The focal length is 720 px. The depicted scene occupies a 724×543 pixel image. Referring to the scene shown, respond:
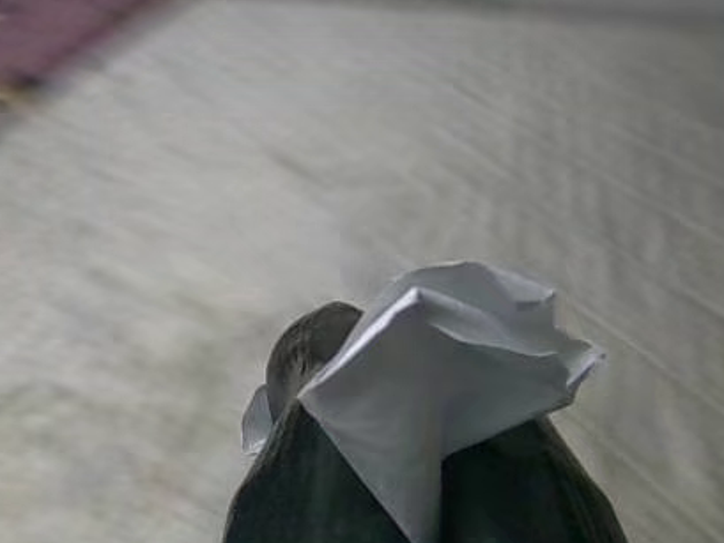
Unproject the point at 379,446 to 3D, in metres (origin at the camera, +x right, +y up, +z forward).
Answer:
(0.001, -0.015, 0.062)

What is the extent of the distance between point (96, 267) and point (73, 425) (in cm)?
19.0

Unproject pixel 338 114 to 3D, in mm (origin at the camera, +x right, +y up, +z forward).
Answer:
(-28, 187, 872)

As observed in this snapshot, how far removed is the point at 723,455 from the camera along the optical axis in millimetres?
480

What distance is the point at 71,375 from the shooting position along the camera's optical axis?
0.543 metres

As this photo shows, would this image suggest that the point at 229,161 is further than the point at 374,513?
Yes

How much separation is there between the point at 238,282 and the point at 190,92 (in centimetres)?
39.5

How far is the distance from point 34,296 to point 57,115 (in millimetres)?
360

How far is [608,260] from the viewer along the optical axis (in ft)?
2.105

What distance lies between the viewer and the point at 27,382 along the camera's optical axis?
0.538 m

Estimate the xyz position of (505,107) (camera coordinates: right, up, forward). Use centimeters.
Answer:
(17.0, 19.5, 87.4)

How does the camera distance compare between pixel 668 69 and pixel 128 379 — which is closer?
pixel 128 379

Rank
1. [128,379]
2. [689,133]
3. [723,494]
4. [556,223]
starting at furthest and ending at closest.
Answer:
[689,133] → [556,223] → [128,379] → [723,494]

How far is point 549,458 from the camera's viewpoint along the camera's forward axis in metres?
0.067

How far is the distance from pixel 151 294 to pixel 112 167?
246 millimetres

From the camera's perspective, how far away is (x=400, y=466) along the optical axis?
6.1 centimetres

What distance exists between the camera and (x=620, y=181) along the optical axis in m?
0.746

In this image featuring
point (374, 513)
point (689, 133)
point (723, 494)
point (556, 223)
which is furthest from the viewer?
point (689, 133)

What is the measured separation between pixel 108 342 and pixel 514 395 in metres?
0.551

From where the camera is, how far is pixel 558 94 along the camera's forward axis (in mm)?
896

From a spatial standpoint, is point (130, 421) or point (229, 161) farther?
point (229, 161)

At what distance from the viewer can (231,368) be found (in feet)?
1.787

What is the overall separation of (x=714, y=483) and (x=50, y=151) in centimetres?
74.7
